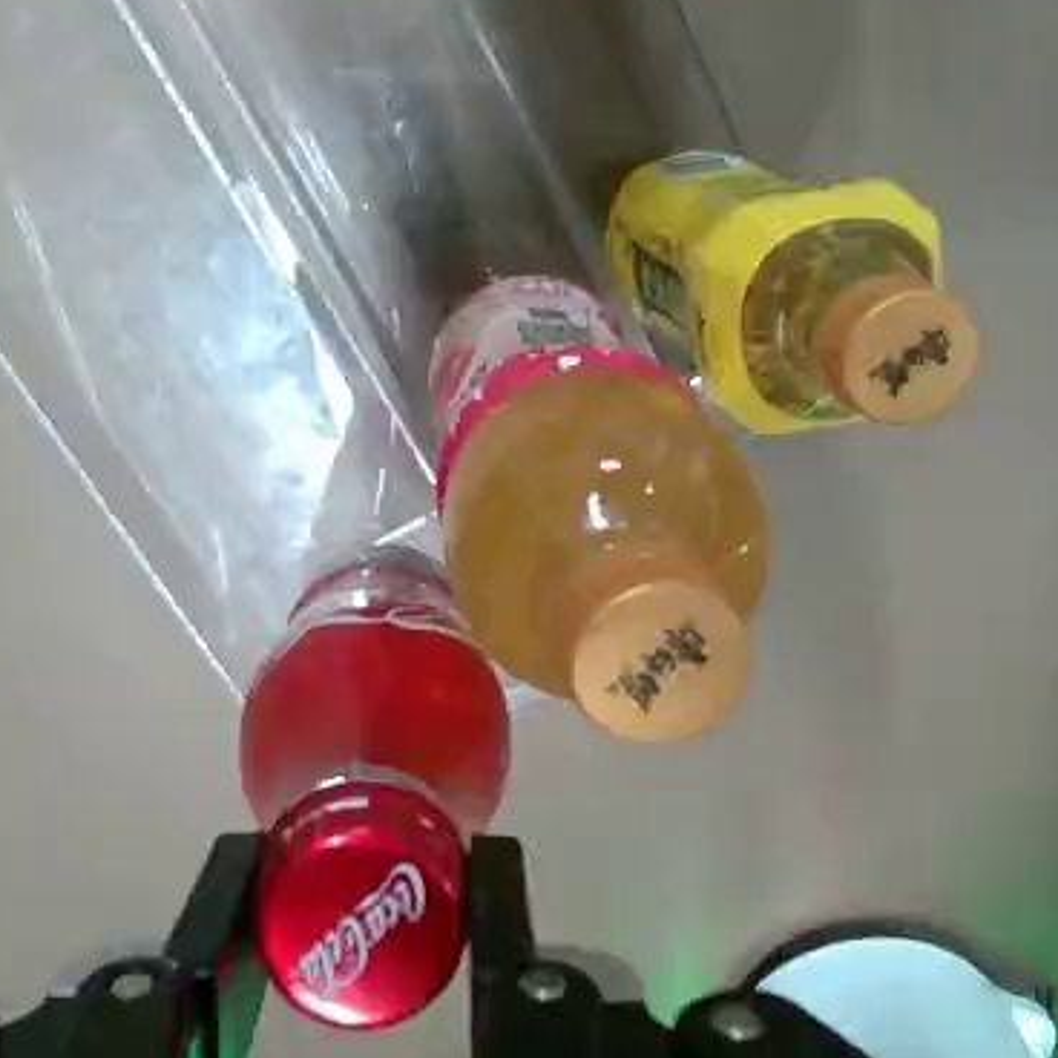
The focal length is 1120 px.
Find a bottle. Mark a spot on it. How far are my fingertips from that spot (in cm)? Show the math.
Where the fingertips would meet: at (371, 892), depth ≈ 15.6 cm
Bottle: at (608, 544), depth ≈ 19.3 cm
Forward = object depth - fingertip depth = 19.3 - 15.6 = 3.7 cm
Right of the fingertips ≈ 3.9 cm
Down from the fingertips ≈ -4.8 cm
Distance = √(forward² + right² + down²) = √(3.7² + 3.9² + (-4.8)²) = 7.2 cm
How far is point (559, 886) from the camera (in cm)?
55.3
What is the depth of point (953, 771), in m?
0.526
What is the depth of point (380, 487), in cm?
47.6
